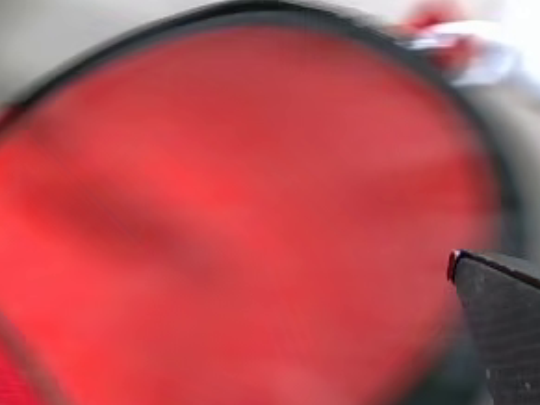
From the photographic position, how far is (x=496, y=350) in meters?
0.100

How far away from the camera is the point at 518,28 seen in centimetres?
24.3

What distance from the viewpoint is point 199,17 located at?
25.6 centimetres

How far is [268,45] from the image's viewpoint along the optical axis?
0.803 ft

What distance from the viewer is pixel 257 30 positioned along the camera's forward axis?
0.815 feet

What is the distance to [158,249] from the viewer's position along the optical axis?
0.690 ft

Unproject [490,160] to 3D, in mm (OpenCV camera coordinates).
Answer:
(59, -11, 213)

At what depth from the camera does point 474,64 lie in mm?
236

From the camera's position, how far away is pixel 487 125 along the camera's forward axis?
0.220 metres

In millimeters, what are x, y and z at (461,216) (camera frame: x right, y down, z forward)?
(49, 4, 203)

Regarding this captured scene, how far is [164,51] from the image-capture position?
0.820 feet

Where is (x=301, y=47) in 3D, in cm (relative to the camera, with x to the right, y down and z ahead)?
(0.9, -5.0, 24.2)

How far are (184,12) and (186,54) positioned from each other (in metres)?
0.022
